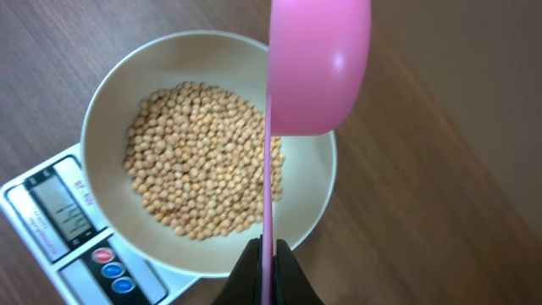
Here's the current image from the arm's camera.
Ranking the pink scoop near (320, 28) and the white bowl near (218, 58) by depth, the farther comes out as the white bowl.
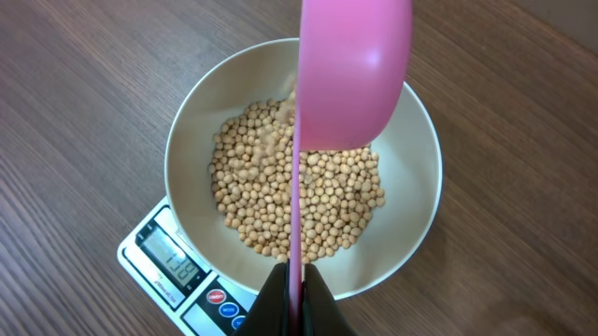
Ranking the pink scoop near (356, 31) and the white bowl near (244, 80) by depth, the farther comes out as the white bowl.
